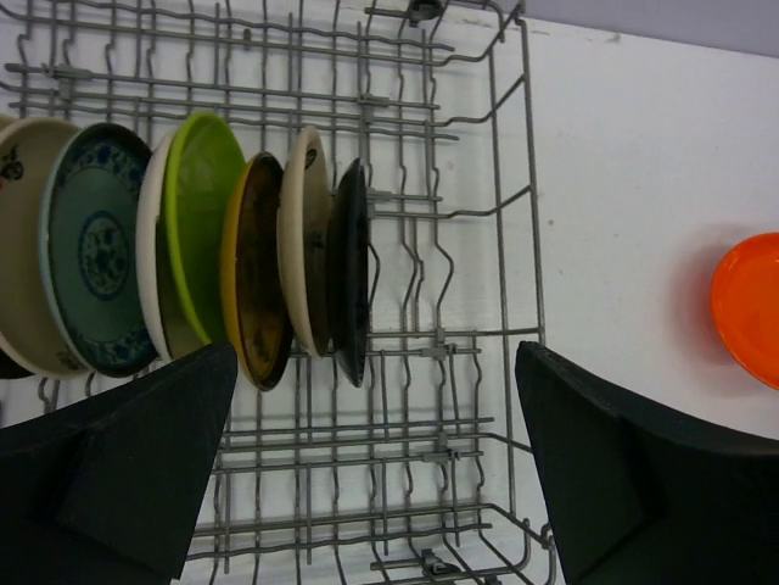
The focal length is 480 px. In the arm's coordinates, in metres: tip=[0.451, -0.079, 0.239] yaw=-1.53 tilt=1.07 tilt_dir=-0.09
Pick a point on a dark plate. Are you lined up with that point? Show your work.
Dark plate: pixel (347, 232)
Spot straight below the gripper: (317, 369)
Gap right in the picture: about 0.003 m
Gap up in the picture: about 0.068 m
Picture right, in the arm's axes = (cos(yaw), sin(yaw)) = (cos(-1.53), sin(-1.53)) = (0.041, -0.999)
Picture up, in the arm's axes = (-sin(yaw), cos(yaw)) = (0.999, 0.041)
Move = gap right * picture right + gap up * picture up = 0.003 * (0.041, -0.999) + 0.068 * (0.999, 0.041) = (0.068, 0.000) m
Target = tip + move = (0.451, -0.079) + (0.068, 0.000) = (0.519, -0.079) m
Distance to move = sqrt(0.068^2 + 0.000^2) = 0.068 m
Lined up (within 0.02 m)? 0.068 >= 0.02, so no
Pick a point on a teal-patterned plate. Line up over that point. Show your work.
Teal-patterned plate: pixel (93, 188)
Spot straight below the gripper: (317, 369)
Gap right in the picture: about -0.138 m
Gap up in the picture: about 0.100 m
Picture right, in the arm's axes = (cos(yaw), sin(yaw)) = (cos(-1.53), sin(-1.53)) = (0.041, -0.999)
Picture up, in the arm's axes = (-sin(yaw), cos(yaw)) = (0.999, 0.041)
Move = gap right * picture right + gap up * picture up = -0.138 * (0.041, -0.999) + 0.100 * (0.999, 0.041) = (0.094, 0.142) m
Target = tip + move = (0.451, -0.079) + (0.094, 0.142) = (0.545, 0.063) m
Distance to move = sqrt(0.094^2 + 0.142^2) = 0.170 m
Lined up already (within 0.02 m)? 0.170 >= 0.02, so no
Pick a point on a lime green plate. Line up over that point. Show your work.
Lime green plate: pixel (207, 161)
Spot straight below the gripper: (317, 369)
Gap right in the picture: about -0.076 m
Gap up in the picture: about 0.120 m
Picture right, in the arm's axes = (cos(yaw), sin(yaw)) = (cos(-1.53), sin(-1.53)) = (0.041, -0.999)
Picture up, in the arm's axes = (-sin(yaw), cos(yaw)) = (0.999, 0.041)
Move = gap right * picture right + gap up * picture up = -0.076 * (0.041, -0.999) + 0.120 * (0.999, 0.041) = (0.117, 0.081) m
Target = tip + move = (0.451, -0.079) + (0.117, 0.081) = (0.568, 0.002) m
Distance to move = sqrt(0.117^2 + 0.081^2) = 0.142 m
Lined up already (within 0.02 m)? 0.142 >= 0.02, so no
